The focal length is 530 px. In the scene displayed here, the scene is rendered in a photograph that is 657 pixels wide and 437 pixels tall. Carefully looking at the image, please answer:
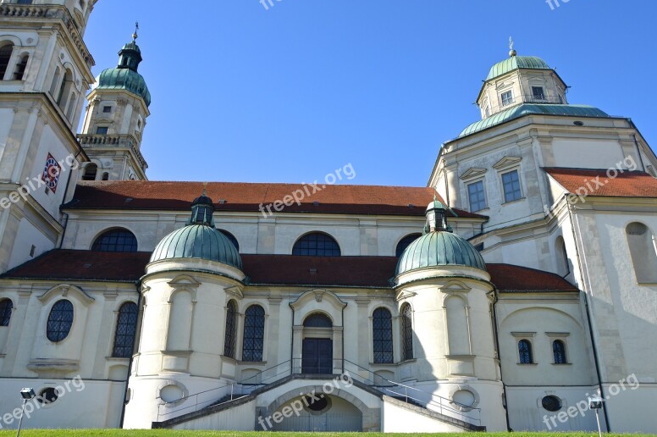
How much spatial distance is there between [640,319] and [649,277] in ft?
7.18

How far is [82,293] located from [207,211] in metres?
6.55

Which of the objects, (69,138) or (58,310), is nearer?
(58,310)

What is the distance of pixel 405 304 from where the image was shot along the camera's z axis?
22.9 m

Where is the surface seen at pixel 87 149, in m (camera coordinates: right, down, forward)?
(-18.87, -5.40, 41.03)

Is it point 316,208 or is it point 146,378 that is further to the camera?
point 316,208

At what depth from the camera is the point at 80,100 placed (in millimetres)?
31059

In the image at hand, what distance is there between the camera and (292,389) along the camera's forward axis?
65.8 ft

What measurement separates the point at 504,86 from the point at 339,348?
22.0 m

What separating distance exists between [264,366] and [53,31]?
69.5ft

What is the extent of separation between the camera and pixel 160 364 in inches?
795

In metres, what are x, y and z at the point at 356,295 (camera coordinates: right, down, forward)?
(1.24, 3.46, 23.73)

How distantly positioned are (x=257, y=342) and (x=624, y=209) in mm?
17943

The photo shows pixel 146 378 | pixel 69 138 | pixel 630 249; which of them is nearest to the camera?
pixel 146 378

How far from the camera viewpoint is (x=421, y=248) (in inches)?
907

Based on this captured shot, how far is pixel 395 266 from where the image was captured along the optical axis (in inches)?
1029

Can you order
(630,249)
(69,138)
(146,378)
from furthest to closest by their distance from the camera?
1. (69,138)
2. (630,249)
3. (146,378)

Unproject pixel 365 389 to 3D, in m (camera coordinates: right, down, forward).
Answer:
(1.40, 6.50, 20.02)

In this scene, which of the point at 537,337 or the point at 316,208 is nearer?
the point at 537,337

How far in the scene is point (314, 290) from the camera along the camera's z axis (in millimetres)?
23409

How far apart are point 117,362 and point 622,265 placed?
73.8 feet

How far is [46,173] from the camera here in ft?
88.2

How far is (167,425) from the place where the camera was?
17906 mm
